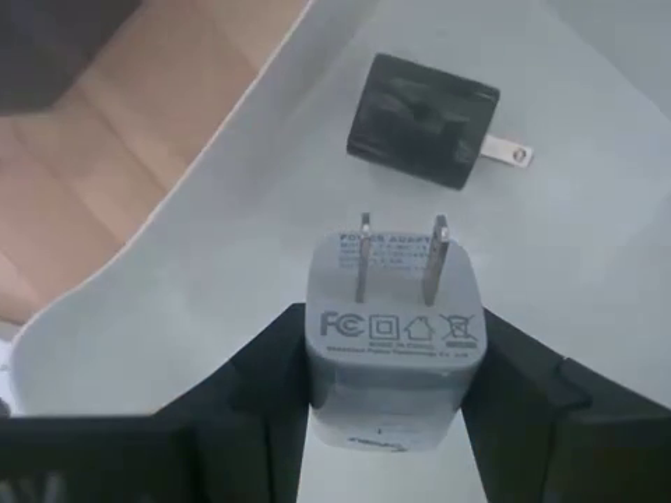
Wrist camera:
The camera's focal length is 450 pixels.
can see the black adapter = yes
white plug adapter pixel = (389, 329)
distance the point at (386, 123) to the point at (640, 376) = 0.142 m
